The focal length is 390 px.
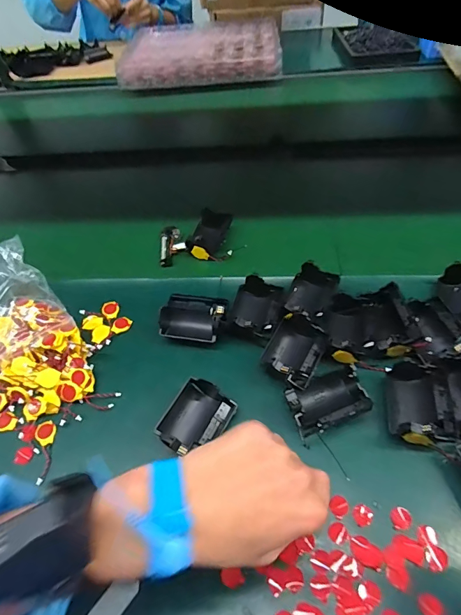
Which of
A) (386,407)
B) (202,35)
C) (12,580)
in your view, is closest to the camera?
(12,580)

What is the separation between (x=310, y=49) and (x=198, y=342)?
1070 mm

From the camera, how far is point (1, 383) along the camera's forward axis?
407mm

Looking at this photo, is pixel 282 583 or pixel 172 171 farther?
pixel 172 171

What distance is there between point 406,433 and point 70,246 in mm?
506

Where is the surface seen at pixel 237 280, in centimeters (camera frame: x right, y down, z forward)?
(0.8, -3.3, 47.9)

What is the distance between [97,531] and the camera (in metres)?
0.222

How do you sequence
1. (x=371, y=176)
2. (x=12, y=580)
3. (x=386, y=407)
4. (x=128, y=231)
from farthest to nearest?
(x=371, y=176) > (x=128, y=231) > (x=386, y=407) > (x=12, y=580)

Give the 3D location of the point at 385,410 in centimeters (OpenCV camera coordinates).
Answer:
(15.0, 9.9, 37.6)

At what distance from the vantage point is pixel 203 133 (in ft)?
4.181

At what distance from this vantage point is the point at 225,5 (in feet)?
3.444

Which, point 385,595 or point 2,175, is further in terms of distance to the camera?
point 2,175

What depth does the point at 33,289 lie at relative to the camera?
482mm

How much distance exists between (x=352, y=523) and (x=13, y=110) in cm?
109.9

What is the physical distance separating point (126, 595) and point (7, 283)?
1.071 feet

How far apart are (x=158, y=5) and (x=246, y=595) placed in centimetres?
141.1

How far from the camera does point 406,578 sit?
30.0cm

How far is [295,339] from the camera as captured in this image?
1.365 feet

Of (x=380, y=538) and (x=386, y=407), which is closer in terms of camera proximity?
(x=380, y=538)

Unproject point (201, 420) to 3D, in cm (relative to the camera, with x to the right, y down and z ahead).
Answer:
(-2.8, 10.9, 37.7)

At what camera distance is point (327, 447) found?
36.2 centimetres

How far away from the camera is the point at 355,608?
0.959 ft

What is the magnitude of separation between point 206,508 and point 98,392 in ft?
0.723
